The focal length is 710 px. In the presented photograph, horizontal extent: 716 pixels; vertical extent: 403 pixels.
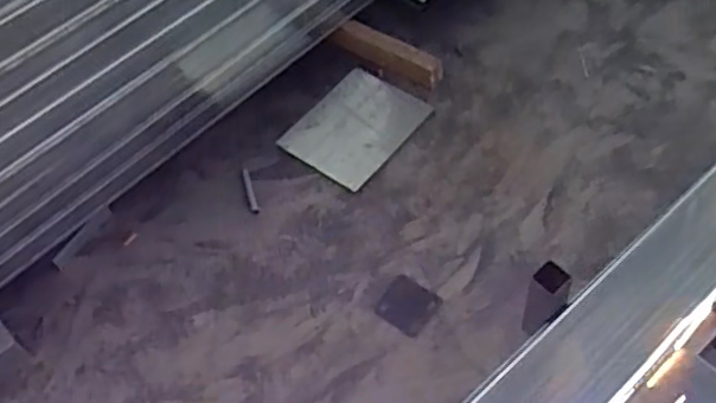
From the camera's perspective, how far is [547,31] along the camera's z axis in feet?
5.73

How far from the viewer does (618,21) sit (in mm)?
1859

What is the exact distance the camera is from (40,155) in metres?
1.36

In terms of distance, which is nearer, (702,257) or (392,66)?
(702,257)

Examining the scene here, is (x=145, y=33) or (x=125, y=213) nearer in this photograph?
(x=145, y=33)

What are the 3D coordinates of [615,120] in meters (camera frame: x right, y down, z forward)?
(0.583, -0.184, 1.613)

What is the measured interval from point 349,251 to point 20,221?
659 millimetres

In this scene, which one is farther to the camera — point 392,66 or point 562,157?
point 392,66

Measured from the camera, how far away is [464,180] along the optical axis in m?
1.57

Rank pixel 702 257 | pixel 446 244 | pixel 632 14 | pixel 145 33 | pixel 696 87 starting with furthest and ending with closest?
1. pixel 632 14
2. pixel 696 87
3. pixel 446 244
4. pixel 145 33
5. pixel 702 257

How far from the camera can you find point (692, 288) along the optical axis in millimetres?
388

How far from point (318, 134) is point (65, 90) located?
0.61 m

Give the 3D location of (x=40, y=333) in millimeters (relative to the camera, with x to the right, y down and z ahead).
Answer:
(-658, 274, 1481)

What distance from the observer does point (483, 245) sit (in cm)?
146.3

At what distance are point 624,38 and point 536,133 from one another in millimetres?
445

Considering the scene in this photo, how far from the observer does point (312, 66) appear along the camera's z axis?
1.75m

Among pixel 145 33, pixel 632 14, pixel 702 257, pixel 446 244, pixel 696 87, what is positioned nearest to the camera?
pixel 702 257

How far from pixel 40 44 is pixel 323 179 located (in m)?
0.64

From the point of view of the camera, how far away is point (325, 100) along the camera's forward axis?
172.3cm

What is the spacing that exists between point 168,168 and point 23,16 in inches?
19.07

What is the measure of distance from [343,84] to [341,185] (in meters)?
0.27

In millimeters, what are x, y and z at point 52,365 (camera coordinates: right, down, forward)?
(-604, 325, 1412)

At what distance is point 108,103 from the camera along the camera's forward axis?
1.38 metres
